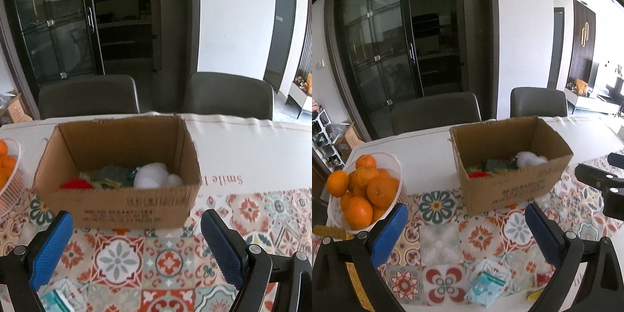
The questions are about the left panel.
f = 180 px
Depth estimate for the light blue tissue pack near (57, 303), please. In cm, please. 19.3
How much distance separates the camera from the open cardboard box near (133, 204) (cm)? 24.0
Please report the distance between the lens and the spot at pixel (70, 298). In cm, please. 22.3
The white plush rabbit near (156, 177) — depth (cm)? 29.6
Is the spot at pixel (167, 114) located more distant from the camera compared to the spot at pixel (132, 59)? no
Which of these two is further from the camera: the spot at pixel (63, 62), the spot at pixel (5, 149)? spot at pixel (63, 62)
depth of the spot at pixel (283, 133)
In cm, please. 53.2
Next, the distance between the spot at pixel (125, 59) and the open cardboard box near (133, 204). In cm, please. 325.2
